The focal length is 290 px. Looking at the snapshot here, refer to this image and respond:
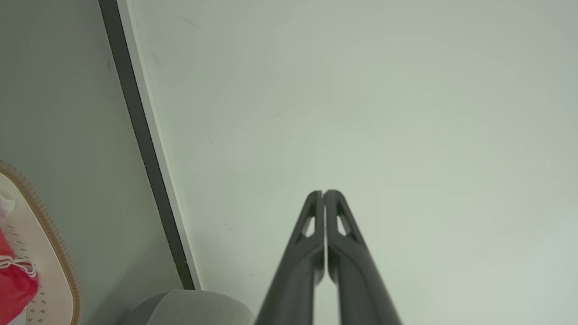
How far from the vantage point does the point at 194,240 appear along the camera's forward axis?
36.77 inches

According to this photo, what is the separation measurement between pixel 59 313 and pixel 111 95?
479 mm

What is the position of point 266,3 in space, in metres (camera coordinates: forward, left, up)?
(0.617, 0.046, 0.338)

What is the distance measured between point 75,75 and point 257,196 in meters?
0.490

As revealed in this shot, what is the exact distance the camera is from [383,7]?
588mm

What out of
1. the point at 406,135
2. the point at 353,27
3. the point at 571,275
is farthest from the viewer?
the point at 571,275

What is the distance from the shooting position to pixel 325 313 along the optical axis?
965mm

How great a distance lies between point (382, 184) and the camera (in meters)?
0.762

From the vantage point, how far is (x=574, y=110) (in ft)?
1.983

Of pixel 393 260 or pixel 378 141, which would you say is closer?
pixel 378 141

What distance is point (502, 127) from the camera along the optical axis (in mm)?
651

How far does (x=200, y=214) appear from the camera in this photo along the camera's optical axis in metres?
0.884

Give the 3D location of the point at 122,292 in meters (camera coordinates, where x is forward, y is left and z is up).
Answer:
(0.735, 0.422, -0.333)

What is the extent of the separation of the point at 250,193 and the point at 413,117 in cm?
49.0

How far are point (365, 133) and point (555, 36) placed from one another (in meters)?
0.465

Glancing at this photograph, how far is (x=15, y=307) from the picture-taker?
38.3 centimetres

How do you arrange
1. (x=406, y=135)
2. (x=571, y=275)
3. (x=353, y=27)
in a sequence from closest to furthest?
(x=353, y=27) < (x=406, y=135) < (x=571, y=275)

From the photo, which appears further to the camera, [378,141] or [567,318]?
[567,318]

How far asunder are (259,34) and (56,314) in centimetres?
61.8

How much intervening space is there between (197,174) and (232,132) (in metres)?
0.171

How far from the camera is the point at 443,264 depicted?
0.845m

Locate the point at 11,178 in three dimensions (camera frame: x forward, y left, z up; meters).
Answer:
(0.340, 0.317, -0.019)

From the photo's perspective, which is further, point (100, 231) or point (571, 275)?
point (571, 275)
